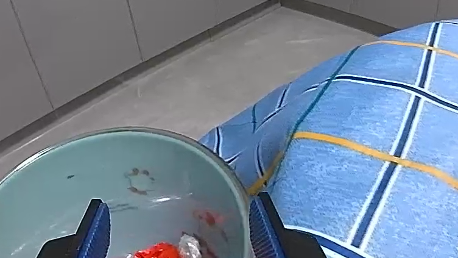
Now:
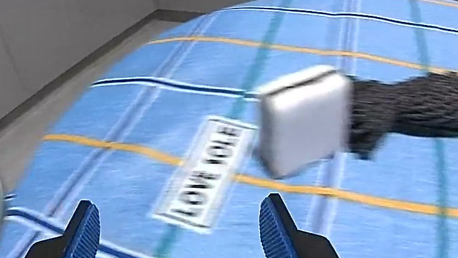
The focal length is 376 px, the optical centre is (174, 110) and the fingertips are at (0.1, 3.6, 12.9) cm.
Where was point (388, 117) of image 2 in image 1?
out of view
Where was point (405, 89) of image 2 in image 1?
out of view
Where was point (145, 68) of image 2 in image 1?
[397, 72]
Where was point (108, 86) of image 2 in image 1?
[361, 84]
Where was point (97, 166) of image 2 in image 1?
[391, 185]
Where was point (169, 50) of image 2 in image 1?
[418, 58]
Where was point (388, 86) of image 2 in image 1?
out of view
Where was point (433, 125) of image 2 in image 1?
out of view
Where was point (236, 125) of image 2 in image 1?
out of view
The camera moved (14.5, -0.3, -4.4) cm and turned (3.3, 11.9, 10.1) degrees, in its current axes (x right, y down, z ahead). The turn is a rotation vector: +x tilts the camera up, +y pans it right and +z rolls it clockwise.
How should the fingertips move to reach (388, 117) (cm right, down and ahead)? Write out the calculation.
In image 1: out of view, so can't triangulate
Depth by eye ≈ 21.6 cm
Right of the camera ≈ 13.8 cm
Down from the camera ≈ 0.5 cm
From the fingertips = (right, down, depth) − fingertips = (13.8, 0.5, 21.6) − (0.1, 3.6, 12.9) = (13.7, -3.1, 8.7) cm
Would the fingertips close on that exact spot? no
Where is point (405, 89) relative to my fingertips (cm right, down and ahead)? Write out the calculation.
In image 1: out of view, so can't triangulate
Depth by eye ≈ 22.6 cm
Right of the camera ≈ 16.1 cm
Down from the camera ≈ -1.4 cm
From the fingertips = (right, down, depth) − fingertips = (16.1, -1.4, 22.6) − (0.1, 3.6, 12.9) = (16.0, -5.0, 9.7) cm
Would the fingertips close on that exact spot? no
